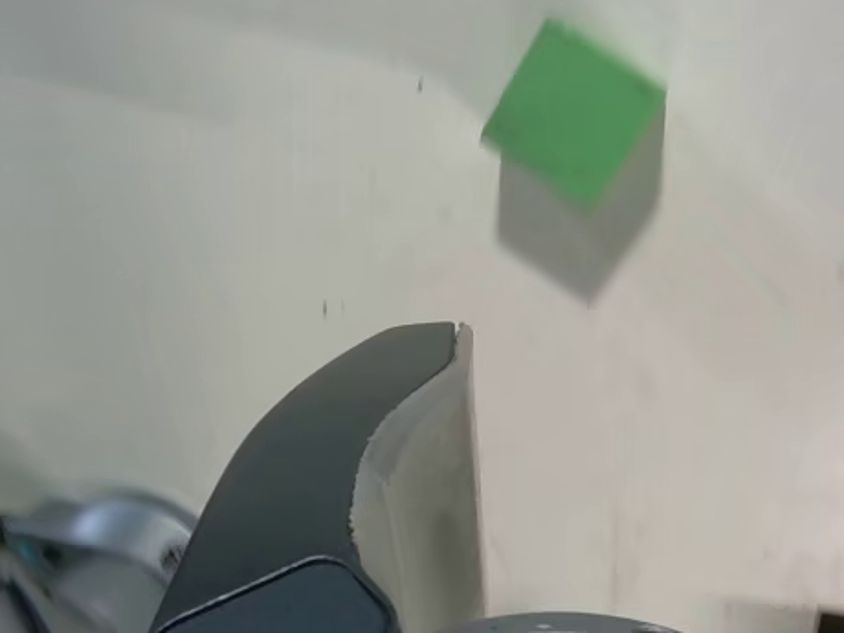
What width must the gripper clear to close on the green cube?
A: 1 centimeter
B: 4 centimeters
C: 2 centimeters
D: 9 centimeters
B
Work out how far the green cube is from the camera's viewpoint.
A: 21 centimeters
B: 30 centimeters
C: 14 centimeters
A
